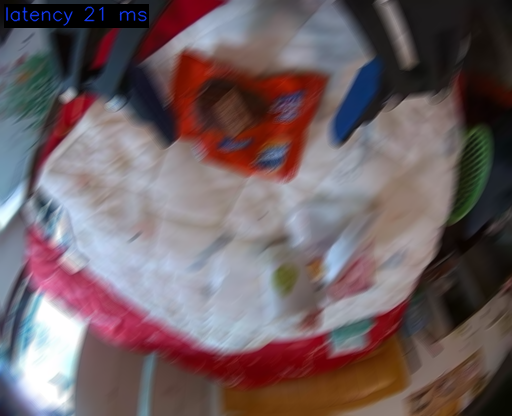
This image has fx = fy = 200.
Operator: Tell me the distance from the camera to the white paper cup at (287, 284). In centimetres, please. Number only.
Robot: 17.7
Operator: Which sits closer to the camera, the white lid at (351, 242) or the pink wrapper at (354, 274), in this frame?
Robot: white lid
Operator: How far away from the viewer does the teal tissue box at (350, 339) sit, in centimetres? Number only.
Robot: 44.1
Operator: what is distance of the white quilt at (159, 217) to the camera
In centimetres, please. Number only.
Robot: 17.9
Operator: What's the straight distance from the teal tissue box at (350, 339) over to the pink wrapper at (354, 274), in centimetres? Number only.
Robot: 40.8
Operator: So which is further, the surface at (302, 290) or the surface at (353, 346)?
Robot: surface at (353, 346)
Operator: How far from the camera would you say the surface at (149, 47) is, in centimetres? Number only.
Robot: 9.6
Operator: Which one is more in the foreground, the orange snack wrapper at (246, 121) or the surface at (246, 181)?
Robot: orange snack wrapper at (246, 121)
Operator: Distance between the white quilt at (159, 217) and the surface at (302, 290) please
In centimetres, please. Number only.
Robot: 15.8
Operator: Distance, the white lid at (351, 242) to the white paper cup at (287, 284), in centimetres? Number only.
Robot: 7.5
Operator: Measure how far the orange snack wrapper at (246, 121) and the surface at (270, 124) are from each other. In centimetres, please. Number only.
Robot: 1.6
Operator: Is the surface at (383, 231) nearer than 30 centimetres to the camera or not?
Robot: Yes.
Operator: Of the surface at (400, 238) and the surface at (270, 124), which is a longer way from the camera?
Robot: surface at (400, 238)
